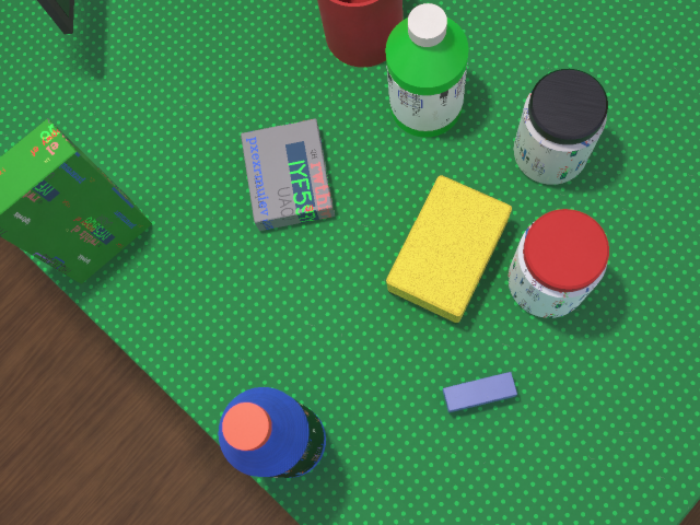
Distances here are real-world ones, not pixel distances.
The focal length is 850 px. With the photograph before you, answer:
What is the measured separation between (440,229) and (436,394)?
0.141m

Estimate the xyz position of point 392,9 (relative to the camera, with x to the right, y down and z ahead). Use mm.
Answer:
(36, -219, 735)

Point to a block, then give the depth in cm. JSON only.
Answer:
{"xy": [479, 392], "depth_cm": 70.5}

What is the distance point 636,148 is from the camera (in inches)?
30.20

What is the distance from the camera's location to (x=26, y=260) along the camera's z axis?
1.690 m

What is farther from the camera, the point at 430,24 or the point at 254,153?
the point at 254,153

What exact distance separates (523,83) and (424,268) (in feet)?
0.697

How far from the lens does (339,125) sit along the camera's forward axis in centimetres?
79.6

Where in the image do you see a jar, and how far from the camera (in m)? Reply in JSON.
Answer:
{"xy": [558, 263], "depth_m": 0.637}

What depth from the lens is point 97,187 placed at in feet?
2.201

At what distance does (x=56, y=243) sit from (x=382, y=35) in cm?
33.4

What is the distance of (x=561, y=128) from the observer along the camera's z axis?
667mm

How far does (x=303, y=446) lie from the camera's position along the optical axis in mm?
599

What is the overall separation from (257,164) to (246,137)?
0.029 meters

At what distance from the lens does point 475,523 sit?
698 millimetres

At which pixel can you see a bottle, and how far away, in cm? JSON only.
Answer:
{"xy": [270, 434], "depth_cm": 56.2}

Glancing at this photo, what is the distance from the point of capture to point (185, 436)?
157.7 cm

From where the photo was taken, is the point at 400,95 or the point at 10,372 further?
the point at 10,372

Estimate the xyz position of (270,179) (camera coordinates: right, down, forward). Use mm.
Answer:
(-71, -74, 760)

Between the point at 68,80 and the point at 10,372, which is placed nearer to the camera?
the point at 68,80
